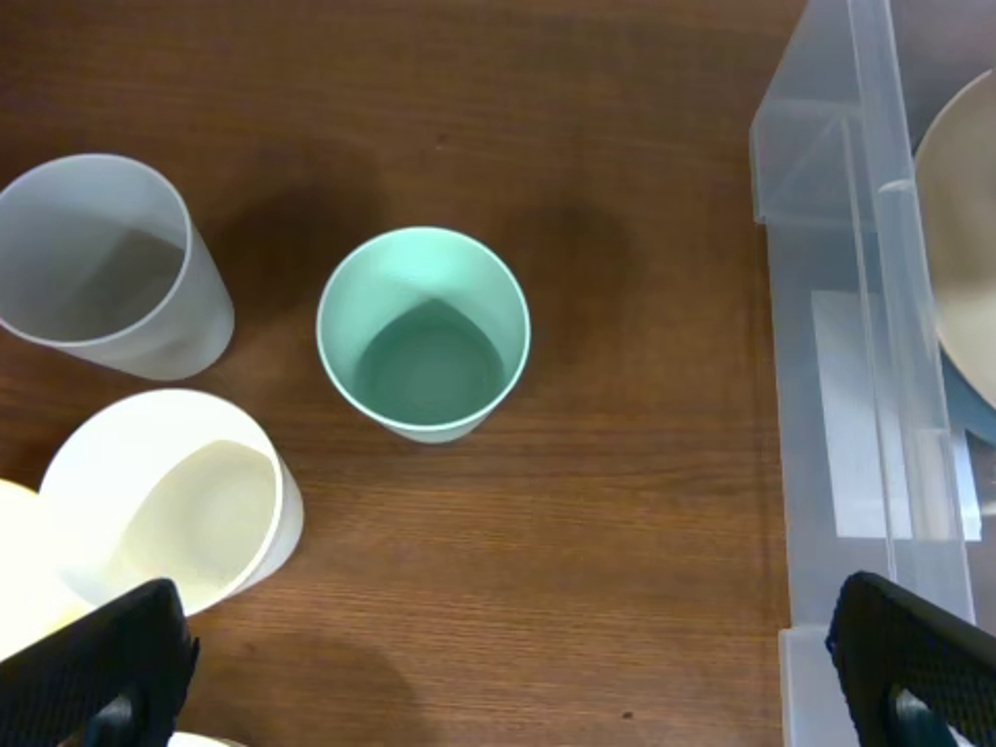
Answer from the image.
(1) If this picture were projected onto a translucent screen, which side would the container at column 934, row 501 be on for someone watching from behind it: left or right?
Solution: left
(2) Were the mint cup at column 422, row 308 moved across to the gripper's other side, would it appear left of the gripper in the image?
Solution: no
